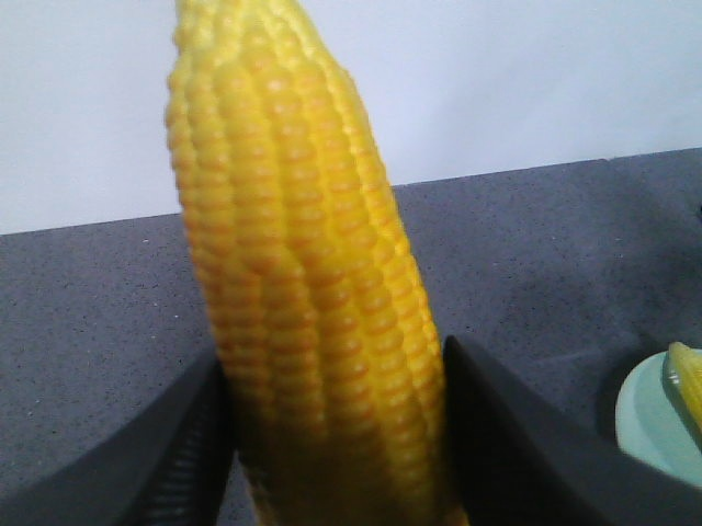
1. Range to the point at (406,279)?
approximately 10.1 cm
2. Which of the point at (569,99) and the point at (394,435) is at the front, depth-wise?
the point at (394,435)
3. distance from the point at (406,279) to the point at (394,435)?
approximately 2.8 cm
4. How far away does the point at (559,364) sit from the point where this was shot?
approximately 50.3 cm
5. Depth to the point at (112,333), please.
approximately 49.1 cm
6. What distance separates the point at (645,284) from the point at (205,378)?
approximately 59.2 cm
